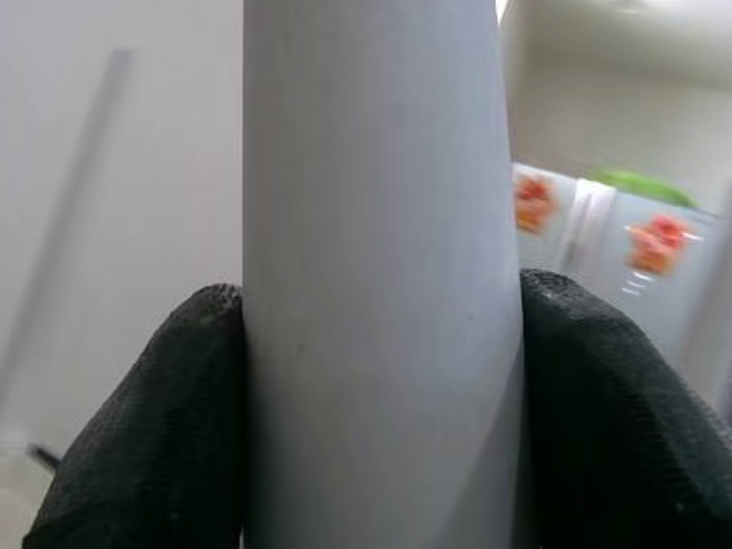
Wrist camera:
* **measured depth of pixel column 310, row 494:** 74 mm.
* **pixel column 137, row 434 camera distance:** 63 mm.
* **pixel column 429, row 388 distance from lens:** 73 mm.
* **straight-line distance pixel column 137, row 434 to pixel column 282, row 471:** 19 mm.
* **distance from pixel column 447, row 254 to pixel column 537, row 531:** 32 mm.
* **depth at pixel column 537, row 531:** 76 mm.
